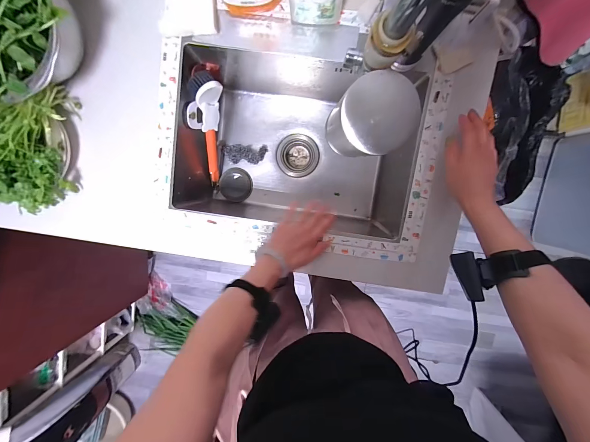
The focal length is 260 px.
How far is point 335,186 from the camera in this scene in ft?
2.260

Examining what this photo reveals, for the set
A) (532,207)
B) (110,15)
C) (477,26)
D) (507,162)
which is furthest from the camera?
(532,207)

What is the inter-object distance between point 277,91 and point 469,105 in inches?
17.83

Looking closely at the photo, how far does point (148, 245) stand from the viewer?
55.5 cm

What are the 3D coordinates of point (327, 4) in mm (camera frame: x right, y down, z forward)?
(50, -341, 412)

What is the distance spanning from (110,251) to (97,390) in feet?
1.885

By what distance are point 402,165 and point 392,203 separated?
0.274ft

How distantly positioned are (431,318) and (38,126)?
150.9 centimetres

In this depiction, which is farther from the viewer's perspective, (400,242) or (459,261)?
(400,242)

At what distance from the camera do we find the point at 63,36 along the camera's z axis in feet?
1.345

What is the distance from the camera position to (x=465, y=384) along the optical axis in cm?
138.6

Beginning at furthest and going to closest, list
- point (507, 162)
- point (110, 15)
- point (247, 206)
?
point (247, 206)
point (507, 162)
point (110, 15)

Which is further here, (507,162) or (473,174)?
(507,162)

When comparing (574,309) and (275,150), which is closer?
(574,309)

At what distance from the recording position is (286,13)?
0.470 m

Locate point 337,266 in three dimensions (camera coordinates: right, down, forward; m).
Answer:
(0.084, 0.091, 0.522)

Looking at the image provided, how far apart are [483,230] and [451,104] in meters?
0.240

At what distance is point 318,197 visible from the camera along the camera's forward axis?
0.703 m

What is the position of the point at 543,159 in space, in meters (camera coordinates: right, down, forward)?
(1.113, -0.275, 1.173)

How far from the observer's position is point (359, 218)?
683 mm

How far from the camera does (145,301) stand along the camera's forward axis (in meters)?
1.259

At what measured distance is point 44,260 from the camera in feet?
2.447

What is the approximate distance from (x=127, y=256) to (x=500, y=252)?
120.9 cm
